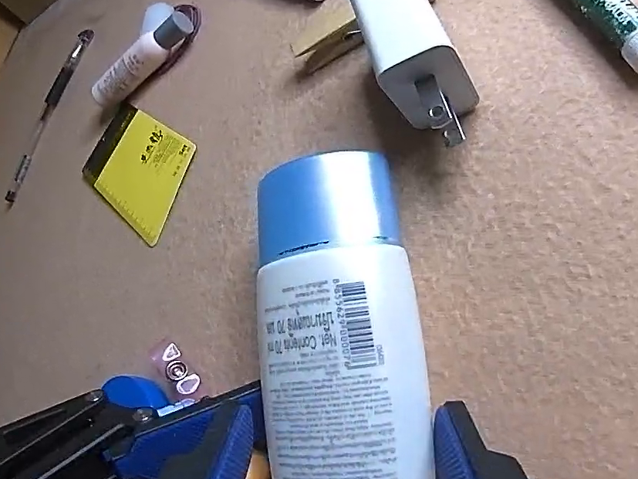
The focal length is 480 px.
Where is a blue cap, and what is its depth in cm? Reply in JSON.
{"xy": [329, 205], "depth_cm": 12.7}
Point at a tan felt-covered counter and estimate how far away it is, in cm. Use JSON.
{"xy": [609, 294], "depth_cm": 11.3}
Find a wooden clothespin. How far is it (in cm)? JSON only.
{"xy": [327, 43], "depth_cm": 16.4}
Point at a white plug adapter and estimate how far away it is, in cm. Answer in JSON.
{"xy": [408, 39], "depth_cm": 11.7}
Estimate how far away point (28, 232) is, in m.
0.283
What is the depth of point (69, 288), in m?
0.238
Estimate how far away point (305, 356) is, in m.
0.121
